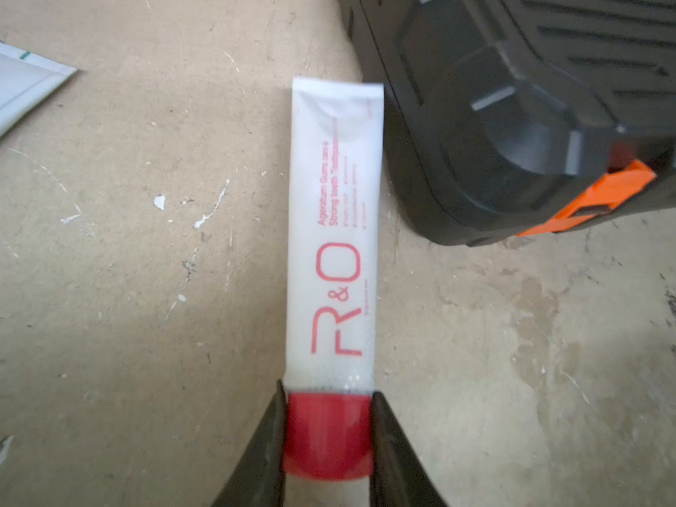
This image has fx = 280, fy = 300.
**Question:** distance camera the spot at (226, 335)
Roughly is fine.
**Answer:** Around 0.12 metres.

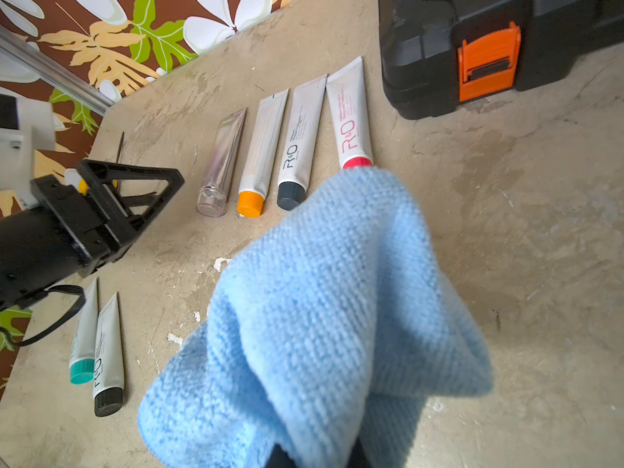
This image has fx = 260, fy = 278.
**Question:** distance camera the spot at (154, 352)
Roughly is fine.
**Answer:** Around 0.34 metres.

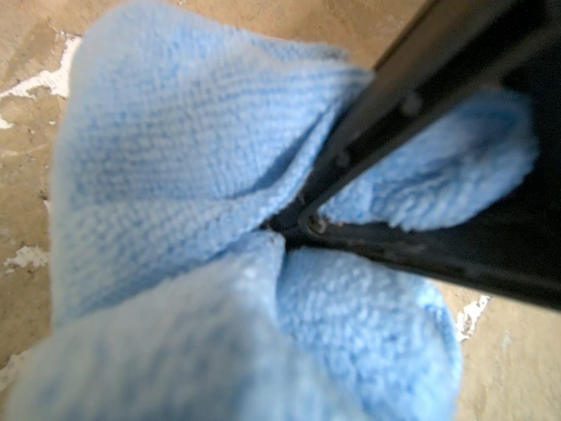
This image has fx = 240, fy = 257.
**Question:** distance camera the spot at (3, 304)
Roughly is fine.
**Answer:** Around 0.08 metres.

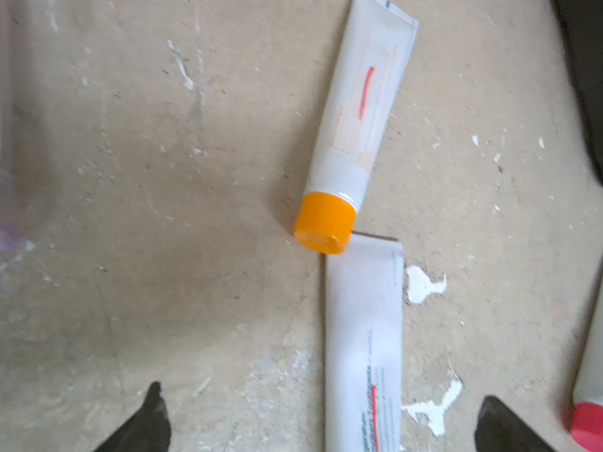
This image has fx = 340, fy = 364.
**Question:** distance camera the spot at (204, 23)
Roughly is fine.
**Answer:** Around 0.19 metres.

